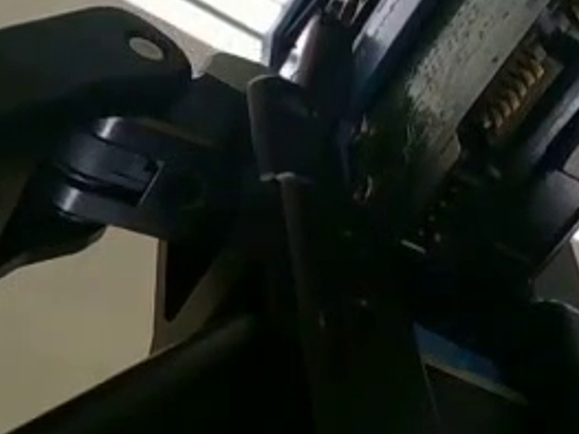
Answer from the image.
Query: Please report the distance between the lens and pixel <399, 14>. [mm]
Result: 129 mm
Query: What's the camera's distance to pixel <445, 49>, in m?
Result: 0.116 m
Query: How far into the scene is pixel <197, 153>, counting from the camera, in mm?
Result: 111 mm
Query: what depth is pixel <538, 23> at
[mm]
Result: 98 mm
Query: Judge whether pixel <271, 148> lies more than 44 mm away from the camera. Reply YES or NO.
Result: YES
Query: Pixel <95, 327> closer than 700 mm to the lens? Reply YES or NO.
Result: NO
